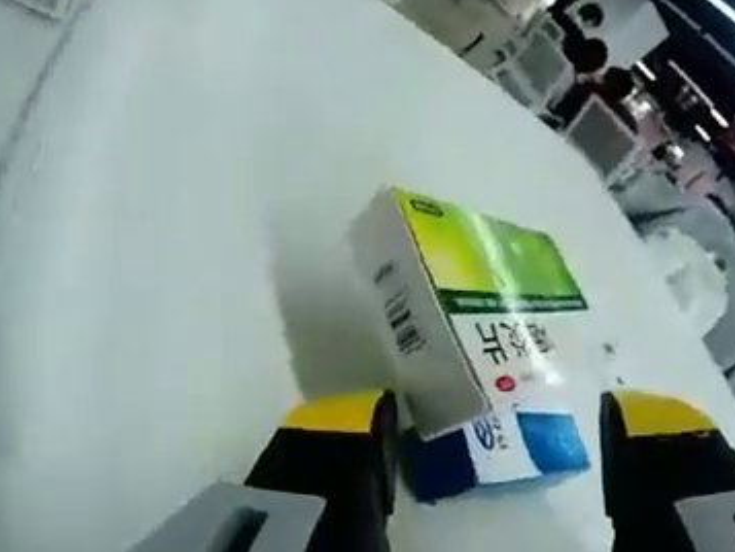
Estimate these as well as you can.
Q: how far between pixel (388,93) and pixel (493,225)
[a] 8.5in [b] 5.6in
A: a
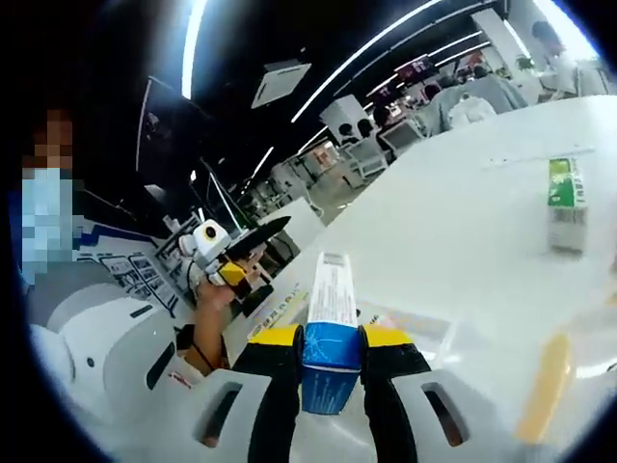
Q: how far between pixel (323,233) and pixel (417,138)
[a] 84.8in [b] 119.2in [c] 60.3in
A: a
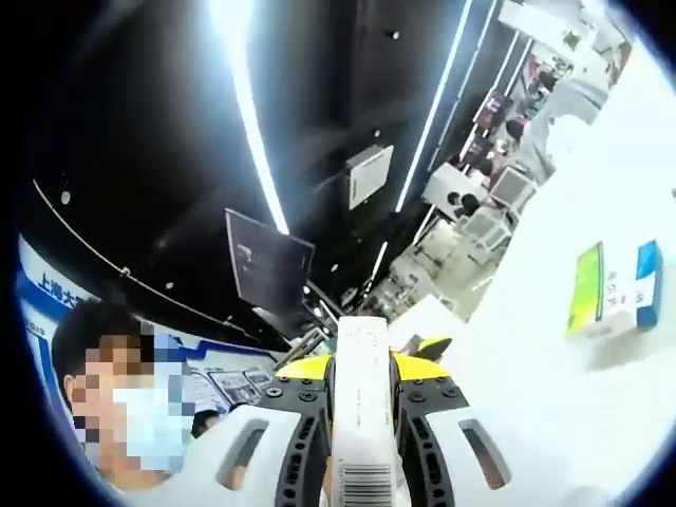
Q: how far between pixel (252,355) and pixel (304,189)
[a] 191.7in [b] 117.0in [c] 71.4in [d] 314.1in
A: b
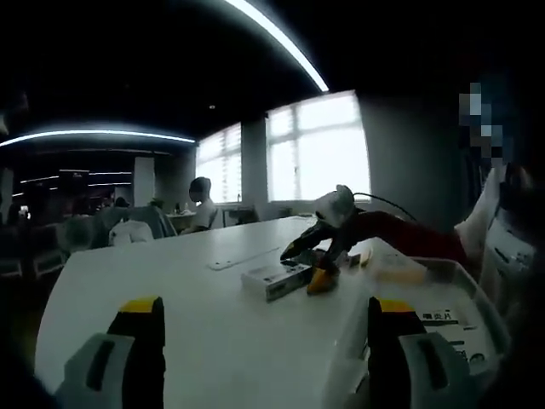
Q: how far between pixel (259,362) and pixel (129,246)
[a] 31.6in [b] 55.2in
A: a
